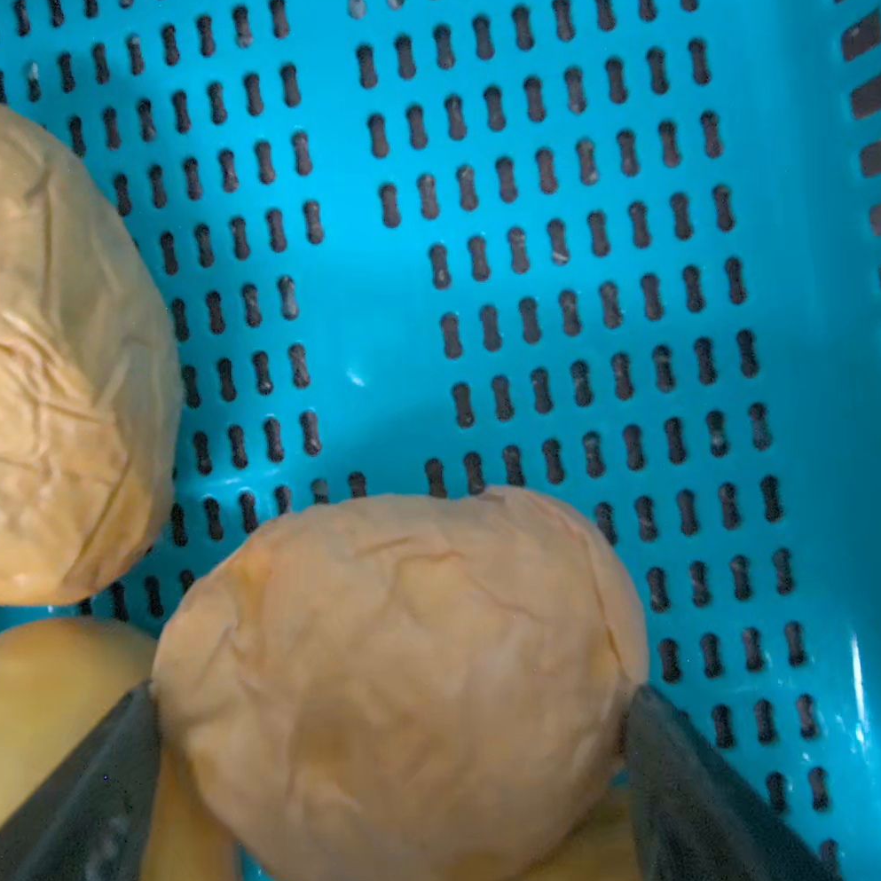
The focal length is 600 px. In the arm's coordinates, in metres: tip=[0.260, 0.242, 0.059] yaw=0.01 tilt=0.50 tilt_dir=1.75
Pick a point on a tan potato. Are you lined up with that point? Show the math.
Tan potato: at (379, 619)
Spot straight below the gripper: (391, 719)
Gap right in the image ≈ -0.001 m
Gap up in the image ≈ 0.016 m
Image right, in the arm's axes = (cos(yaw), sin(yaw)) = (cos(0.01), sin(0.01)) = (1.000, 0.010)
Image up, in the arm's axes = (-sin(yaw), cos(yaw)) = (-0.010, 1.000)
Move = gap right × image right + gap up × image up = -0.001 × (1.000, 0.010) + 0.016 × (-0.010, 1.000) = (-0.001, 0.016) m
Goal = tip + move = (0.260, 0.242) + (-0.001, 0.016) = (0.259, 0.258) m
Length of the move = √((-0.001)² + 0.016²) = 0.016 m
Lined up (within 0.02 m)? 0.016 < 0.02, so yes
